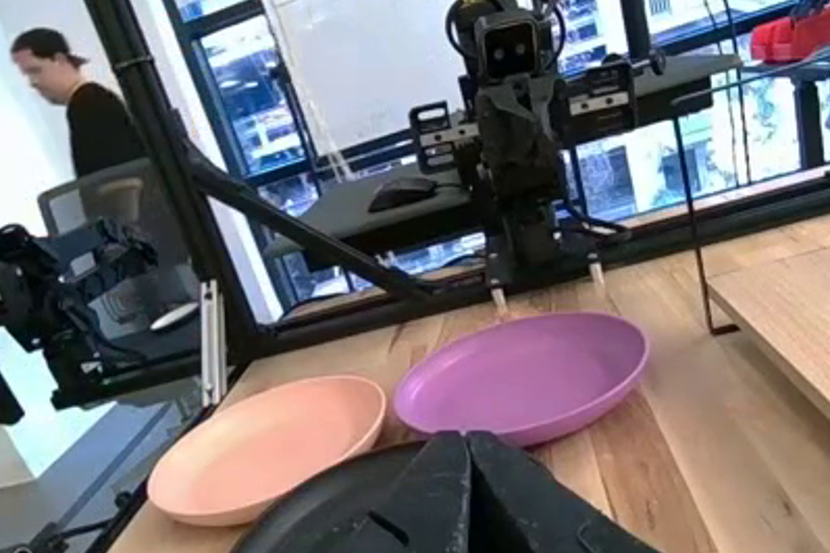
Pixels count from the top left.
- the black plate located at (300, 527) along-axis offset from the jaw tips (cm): 25
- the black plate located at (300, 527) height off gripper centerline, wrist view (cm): down: 19
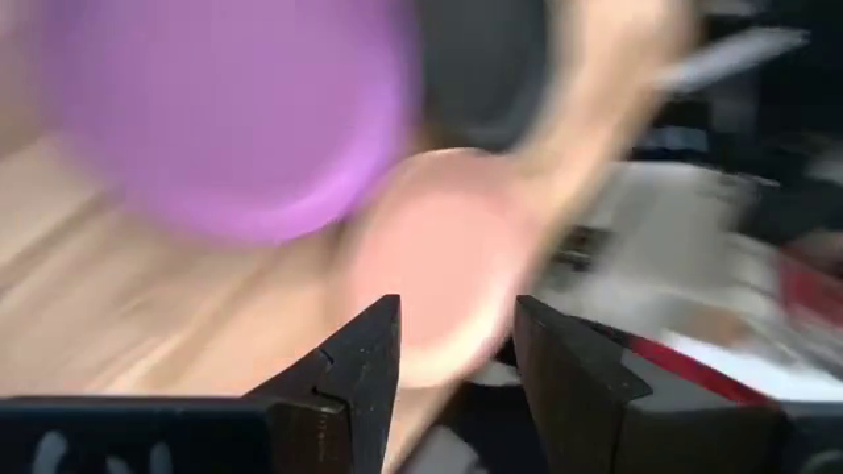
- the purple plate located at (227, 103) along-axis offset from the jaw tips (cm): 16
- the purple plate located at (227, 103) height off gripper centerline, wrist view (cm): up: 5
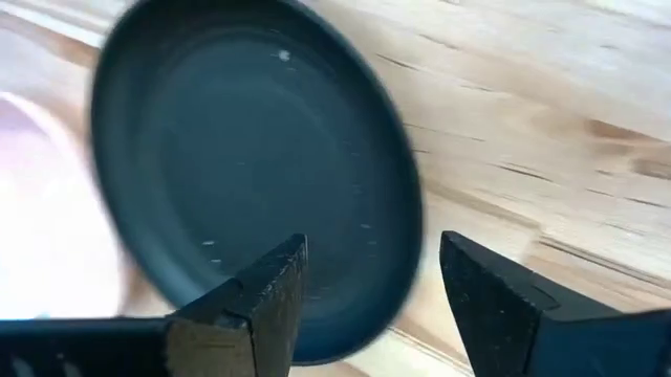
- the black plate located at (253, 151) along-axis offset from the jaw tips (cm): 8
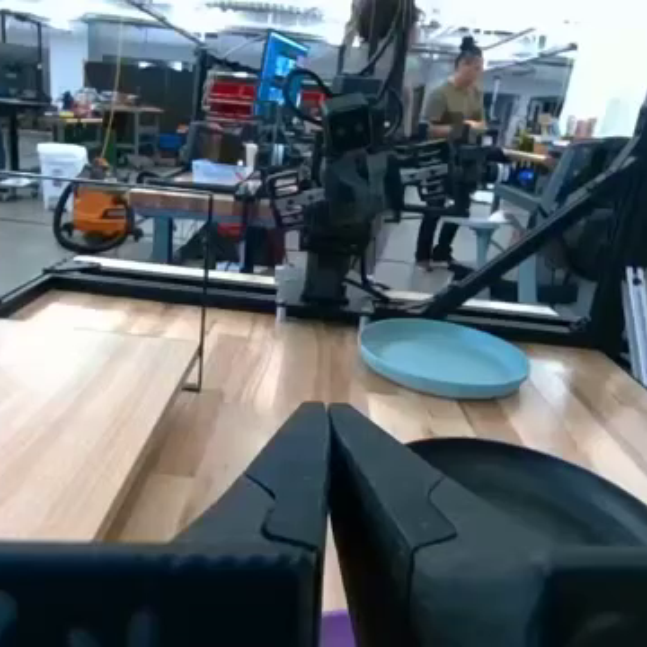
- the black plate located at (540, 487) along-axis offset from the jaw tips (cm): 26
